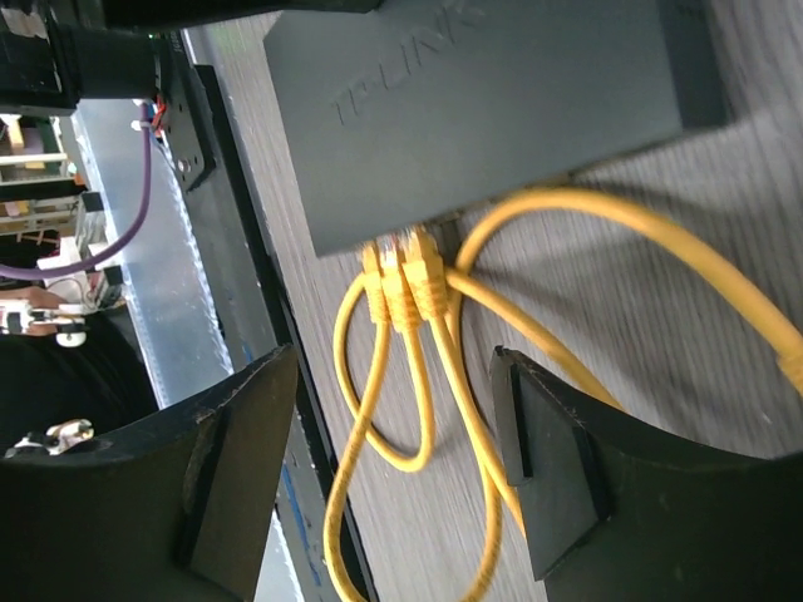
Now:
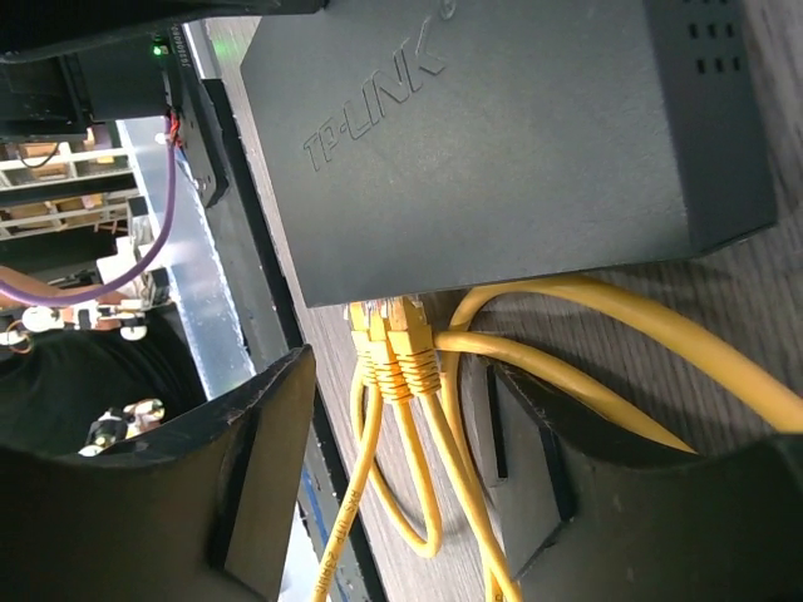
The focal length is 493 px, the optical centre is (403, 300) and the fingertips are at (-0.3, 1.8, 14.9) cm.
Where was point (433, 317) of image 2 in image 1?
[444, 251]
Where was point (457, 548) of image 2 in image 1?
[446, 464]
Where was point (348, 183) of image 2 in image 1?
[376, 127]
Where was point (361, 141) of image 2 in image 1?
[395, 89]
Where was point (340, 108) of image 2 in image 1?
[376, 64]
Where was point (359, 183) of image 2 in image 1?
[388, 126]
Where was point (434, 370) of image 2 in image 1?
[443, 296]
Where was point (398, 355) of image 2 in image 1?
[412, 284]
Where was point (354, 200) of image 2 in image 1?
[382, 140]
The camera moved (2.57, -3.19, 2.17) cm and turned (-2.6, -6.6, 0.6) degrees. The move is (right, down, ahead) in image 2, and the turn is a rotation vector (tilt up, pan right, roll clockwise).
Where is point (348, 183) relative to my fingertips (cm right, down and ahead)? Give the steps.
In image 1: (376, 127)
Lens distortion: small
Corrected for the turn = (376, 127) rotated by (2.6, 6.6, -0.6) degrees = (431, 101)
Shift in x = 431 − 348 = 83 px
Pixels from centre = 431 − 403 = 28 px
Depth = (focal length × move right − pixels from centre × move ahead) ÷ shift = (493 × 2.57 − 28 × 2.17) ÷ 83 = (1267.01 − 60.76) ÷ 83 = 1206.25 ÷ 83 = 14.5 cm
Right of the camera = (x − centre x) × depth ÷ focal length = (348 − 403) × 14.5 ÷ 493 = -1.6 cm
Down from the camera = (y − centre y) × depth ÷ focal length = (183 − 300) × 14.5 ÷ 493 = -3.4 cm
From the fingertips = (right, down, depth) − fingertips = (-1.6, -3.4, 14.5) − (-0.3, 1.8, 14.9) = (-1.3, -5.2, -0.4) cm
If I closed now, would that point be between the fingertips? no
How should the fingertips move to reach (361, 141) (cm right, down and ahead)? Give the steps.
In image 1: (395, 89)
Lens distortion: small
Corrected for the turn = (395, 89) rotated by (2.6, 6.6, -0.6) degrees = (450, 61)
Shift in x = 450 − 361 = 89 px
Pixels from centre = 450 − 403 = 47 px
Depth = (focal length × move right − pixels from centre × move ahead) ÷ shift = (493 × 2.57 − 47 × 2.17) ÷ 89 = (1267.01 − 101.99) ÷ 89 = 1165.02 ÷ 89 = 13.1 cm
Right of the camera = (x − centre x) × depth ÷ focal length = (361 − 403) × 13.1 ÷ 493 = -1.1 cm
Down from the camera = (y − centre y) × depth ÷ focal length = (141 − 300) × 13.1 ÷ 493 = -4.2 cm
From the fingertips = (right, down, depth) − fingertips = (-1.1, -4.2, 13.1) − (-0.3, 1.8, 14.9) = (-0.8, -6.0, -1.8) cm
If I closed now, would that point be between the fingertips? no
